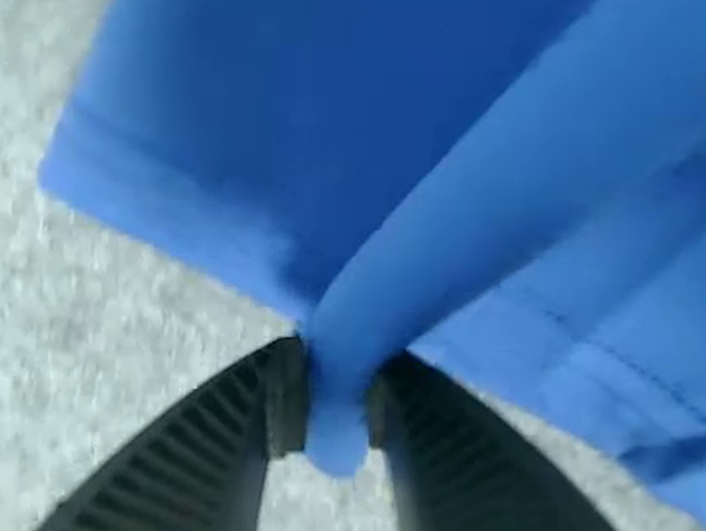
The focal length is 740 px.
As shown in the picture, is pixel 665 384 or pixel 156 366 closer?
pixel 665 384

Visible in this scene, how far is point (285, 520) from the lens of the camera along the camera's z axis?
19.0 centimetres

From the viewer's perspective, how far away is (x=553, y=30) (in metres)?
0.134

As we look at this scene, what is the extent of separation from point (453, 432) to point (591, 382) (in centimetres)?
6.2

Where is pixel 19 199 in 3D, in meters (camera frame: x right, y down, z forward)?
(-0.079, -0.016, 0.176)

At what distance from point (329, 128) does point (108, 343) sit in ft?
0.264

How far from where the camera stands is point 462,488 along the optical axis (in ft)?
0.310

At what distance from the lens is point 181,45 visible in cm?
14.8

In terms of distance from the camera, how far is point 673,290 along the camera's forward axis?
145 millimetres

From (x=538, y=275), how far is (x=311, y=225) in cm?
4.8

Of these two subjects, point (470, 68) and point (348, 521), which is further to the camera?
point (348, 521)

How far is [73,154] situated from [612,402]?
4.97 inches

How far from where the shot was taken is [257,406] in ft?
0.375

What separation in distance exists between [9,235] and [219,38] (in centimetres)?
7.6

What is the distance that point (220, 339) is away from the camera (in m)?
0.176

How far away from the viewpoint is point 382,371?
12.3cm

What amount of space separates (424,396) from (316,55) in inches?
2.79

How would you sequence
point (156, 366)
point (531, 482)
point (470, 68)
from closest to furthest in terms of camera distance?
point (531, 482) → point (470, 68) → point (156, 366)

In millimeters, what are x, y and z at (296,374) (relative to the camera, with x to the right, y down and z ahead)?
(-9, 18, 124)

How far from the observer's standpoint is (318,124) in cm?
15.0

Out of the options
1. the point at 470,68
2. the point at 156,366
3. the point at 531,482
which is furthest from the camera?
the point at 156,366

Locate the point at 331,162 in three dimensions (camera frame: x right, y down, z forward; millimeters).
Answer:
(-4, -21, 152)

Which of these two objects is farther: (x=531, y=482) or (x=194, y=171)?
(x=194, y=171)
